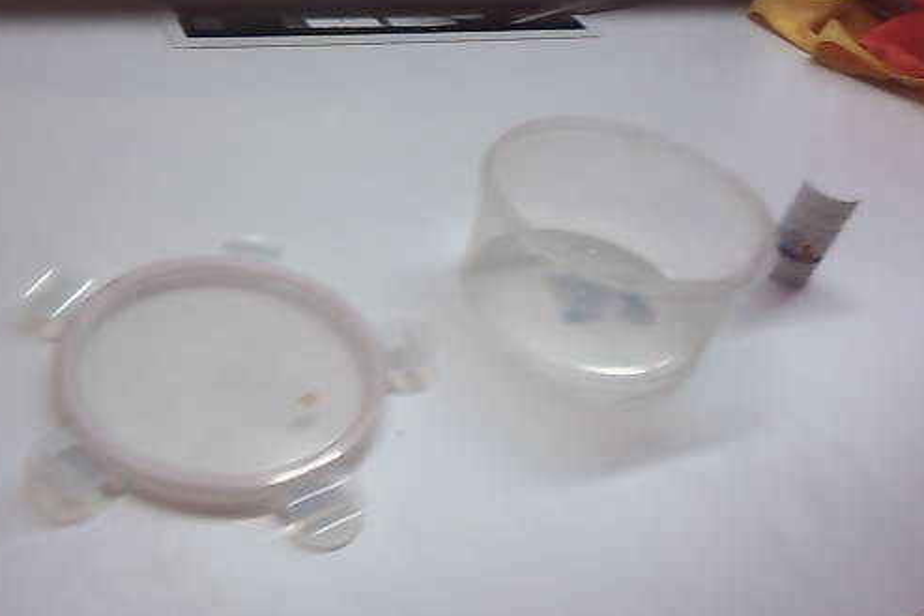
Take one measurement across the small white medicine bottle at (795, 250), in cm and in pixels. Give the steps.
True span ≈ 6.2 cm
Edges: (776, 284), (829, 195)
Span in the image = √((829 − 776)² + (284 − 195)²) = 104 px
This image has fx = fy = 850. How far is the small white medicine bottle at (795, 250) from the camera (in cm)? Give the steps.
Distance from the camera = focal length × true span / span in the image = 850 × 6.2 / 104 = 50.7 cm
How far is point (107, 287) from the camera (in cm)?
42.9
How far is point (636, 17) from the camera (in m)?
0.816
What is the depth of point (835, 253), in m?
0.567
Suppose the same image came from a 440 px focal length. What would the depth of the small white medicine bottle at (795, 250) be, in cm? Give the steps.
Distance from the camera = focal length × true span / span in the image = 440 × 6.2 / 104 = 26.2 cm
